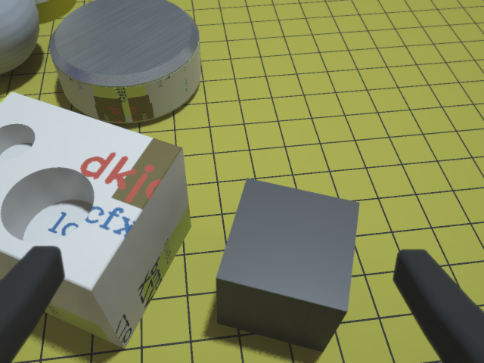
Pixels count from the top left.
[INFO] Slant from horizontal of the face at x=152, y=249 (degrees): 90
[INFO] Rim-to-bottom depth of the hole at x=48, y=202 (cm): 2
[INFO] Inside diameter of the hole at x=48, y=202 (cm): 3
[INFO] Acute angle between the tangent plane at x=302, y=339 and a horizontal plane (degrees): 90
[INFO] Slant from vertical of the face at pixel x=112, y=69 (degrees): 90
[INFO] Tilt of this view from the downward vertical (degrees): 37
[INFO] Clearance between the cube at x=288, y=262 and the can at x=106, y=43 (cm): 9
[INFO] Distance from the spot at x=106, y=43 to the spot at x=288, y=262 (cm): 16
